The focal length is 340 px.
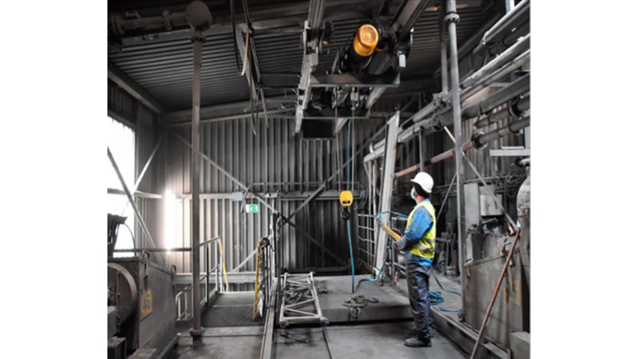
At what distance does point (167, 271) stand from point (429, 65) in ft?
32.6

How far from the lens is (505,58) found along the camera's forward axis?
178 inches

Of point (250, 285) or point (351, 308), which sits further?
point (250, 285)

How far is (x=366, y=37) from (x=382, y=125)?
9141 mm

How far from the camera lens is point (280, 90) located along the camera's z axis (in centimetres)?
1177

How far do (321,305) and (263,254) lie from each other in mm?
1376

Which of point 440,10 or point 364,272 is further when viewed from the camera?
point 364,272

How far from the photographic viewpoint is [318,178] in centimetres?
1295

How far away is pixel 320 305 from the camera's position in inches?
237

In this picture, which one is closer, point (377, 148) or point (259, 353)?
point (259, 353)

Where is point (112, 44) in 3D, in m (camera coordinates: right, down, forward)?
(-3.83, -2.51, 6.38)

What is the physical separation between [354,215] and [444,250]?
3.75 metres

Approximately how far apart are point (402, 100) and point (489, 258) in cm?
966

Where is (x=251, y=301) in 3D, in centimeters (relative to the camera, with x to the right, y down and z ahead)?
(-138, 251, 705)

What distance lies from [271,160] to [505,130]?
8.88 m

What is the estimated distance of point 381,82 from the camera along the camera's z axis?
16.4 ft

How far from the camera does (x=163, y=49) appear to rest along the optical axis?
768cm

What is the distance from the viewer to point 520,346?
3.11 meters

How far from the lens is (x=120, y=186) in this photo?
9430mm

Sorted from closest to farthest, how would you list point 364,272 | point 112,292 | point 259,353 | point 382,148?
point 112,292
point 259,353
point 382,148
point 364,272

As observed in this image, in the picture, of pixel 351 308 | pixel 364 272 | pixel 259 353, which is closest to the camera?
pixel 259 353

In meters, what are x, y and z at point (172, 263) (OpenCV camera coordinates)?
(-5.18, 2.96, 12.15)

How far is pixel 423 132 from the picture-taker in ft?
25.7
